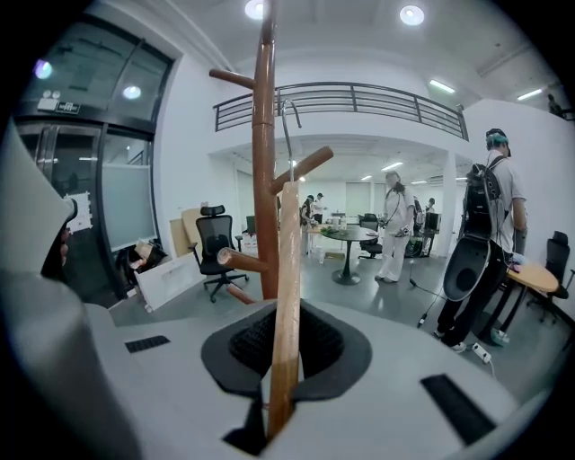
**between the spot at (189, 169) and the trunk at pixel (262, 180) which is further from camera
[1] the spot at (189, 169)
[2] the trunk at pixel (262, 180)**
[1] the spot at (189, 169)

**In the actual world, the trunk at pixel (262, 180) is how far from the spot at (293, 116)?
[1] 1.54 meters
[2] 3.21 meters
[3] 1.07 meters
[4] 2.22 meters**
[2] 3.21 meters

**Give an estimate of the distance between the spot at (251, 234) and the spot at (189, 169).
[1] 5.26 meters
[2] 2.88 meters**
[2] 2.88 meters

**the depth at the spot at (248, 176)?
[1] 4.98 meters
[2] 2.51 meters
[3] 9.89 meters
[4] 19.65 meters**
[1] 4.98 meters

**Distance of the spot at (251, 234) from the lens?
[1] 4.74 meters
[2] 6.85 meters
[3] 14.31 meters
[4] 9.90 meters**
[1] 4.74 meters

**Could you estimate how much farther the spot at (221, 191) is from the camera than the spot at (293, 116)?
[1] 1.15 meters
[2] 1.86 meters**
[1] 1.15 meters

